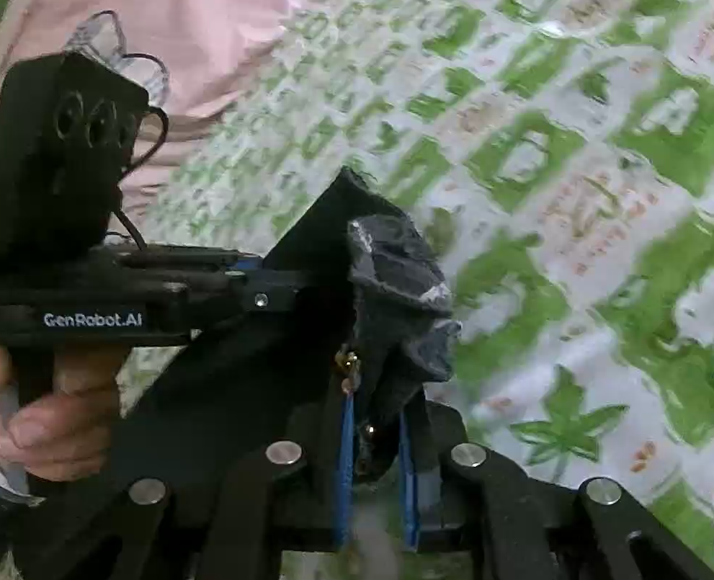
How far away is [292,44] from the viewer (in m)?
0.510

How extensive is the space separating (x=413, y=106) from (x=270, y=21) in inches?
16.36

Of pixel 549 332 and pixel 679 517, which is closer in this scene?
pixel 679 517

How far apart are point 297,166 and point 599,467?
1.003 ft

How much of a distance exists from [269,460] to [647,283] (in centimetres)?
9.5

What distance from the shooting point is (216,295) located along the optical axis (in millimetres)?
142

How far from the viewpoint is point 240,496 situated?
0.071 metres

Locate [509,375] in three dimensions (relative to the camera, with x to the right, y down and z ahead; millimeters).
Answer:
(41, 24, 114)

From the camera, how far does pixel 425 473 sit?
0.261ft

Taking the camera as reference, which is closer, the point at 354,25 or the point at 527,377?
the point at 527,377

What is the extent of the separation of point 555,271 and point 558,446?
5.0 cm

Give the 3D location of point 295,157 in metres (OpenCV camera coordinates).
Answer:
(-0.051, -0.109, 0.353)

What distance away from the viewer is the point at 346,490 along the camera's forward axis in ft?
0.255

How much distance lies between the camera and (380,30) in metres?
0.342

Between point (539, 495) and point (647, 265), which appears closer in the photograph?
point (539, 495)

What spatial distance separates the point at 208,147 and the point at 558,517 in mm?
616

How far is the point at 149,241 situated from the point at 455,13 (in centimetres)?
51.6

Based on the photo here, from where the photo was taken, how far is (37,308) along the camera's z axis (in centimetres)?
11.3

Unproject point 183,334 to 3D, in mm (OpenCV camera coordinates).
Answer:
(-56, 15, 135)

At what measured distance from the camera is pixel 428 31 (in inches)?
10.69

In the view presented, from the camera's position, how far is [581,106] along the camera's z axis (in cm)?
13.7

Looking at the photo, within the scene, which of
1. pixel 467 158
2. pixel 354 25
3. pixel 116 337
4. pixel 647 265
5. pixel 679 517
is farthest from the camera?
pixel 354 25

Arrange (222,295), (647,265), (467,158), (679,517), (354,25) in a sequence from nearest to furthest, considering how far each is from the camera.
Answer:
(679,517) < (647,265) < (222,295) < (467,158) < (354,25)
